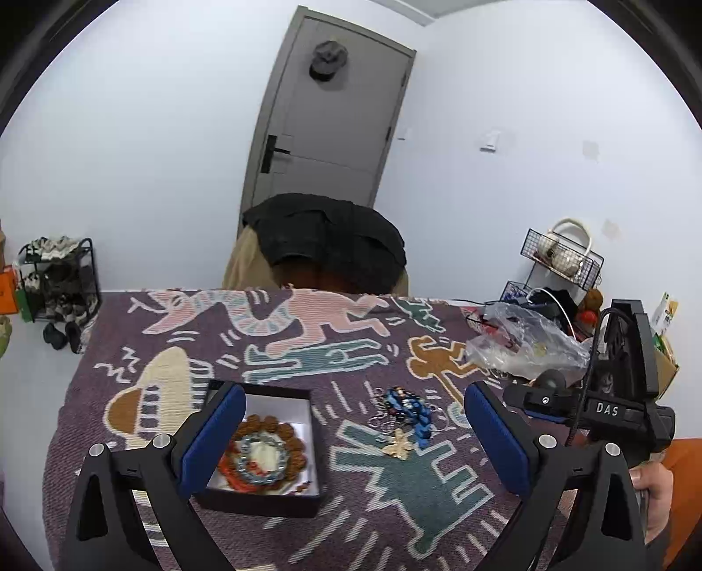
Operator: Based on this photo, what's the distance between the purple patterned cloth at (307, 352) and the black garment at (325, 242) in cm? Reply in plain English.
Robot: The black garment at (325, 242) lies at a distance from the purple patterned cloth at (307, 352) of about 40 cm.
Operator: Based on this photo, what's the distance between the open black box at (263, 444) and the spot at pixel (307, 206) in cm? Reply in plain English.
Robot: The spot at pixel (307, 206) lies at a distance from the open black box at (263, 444) of about 62 cm.
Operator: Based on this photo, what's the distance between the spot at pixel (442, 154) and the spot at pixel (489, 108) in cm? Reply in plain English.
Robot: The spot at pixel (489, 108) lies at a distance from the spot at pixel (442, 154) of about 38 cm.
